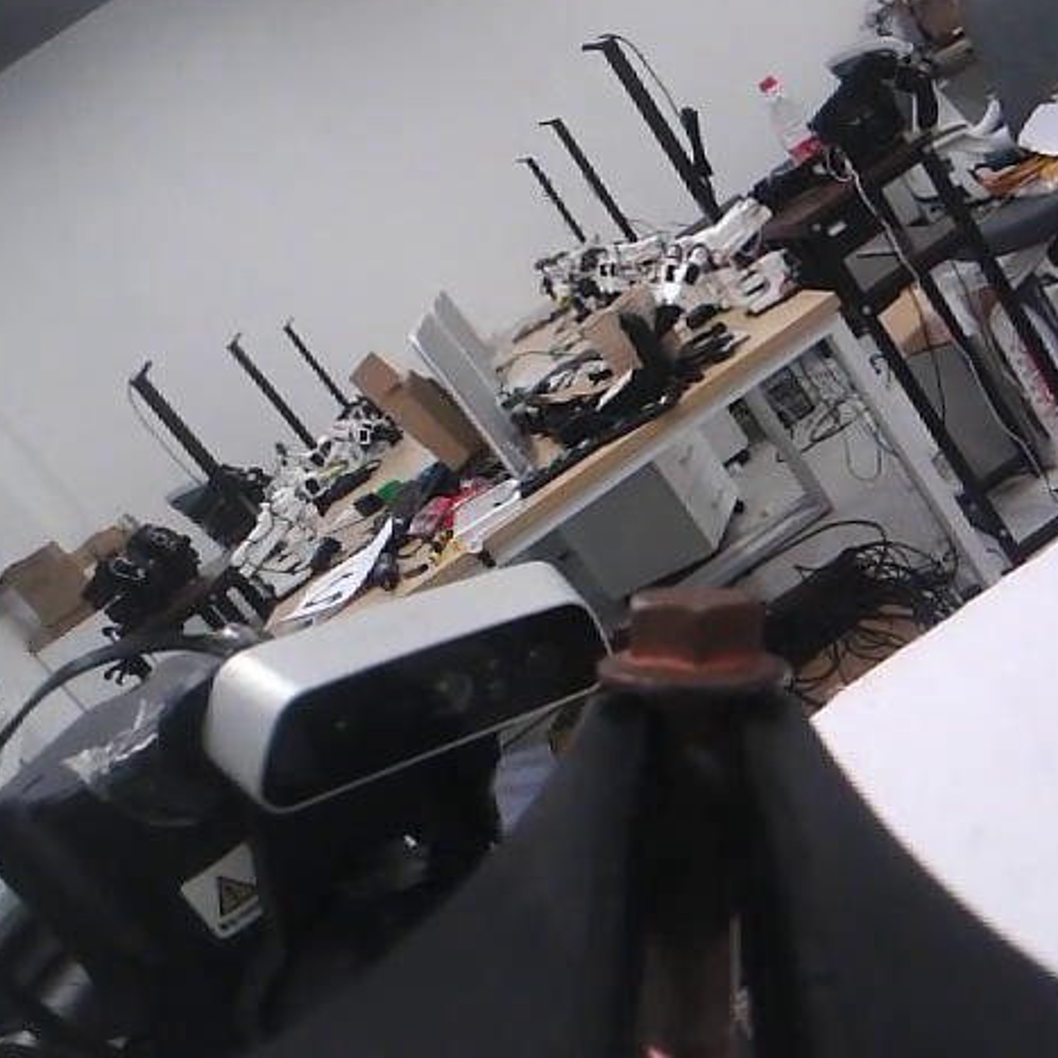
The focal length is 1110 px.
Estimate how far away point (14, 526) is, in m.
4.785
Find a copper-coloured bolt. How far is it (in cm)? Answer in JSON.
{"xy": [696, 640], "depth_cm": 11.3}
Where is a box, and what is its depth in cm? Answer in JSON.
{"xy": [424, 411], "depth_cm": 218.6}
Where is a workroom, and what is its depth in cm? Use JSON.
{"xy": [696, 515], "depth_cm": 327.1}
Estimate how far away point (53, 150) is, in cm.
466.2
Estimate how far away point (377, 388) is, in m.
2.205
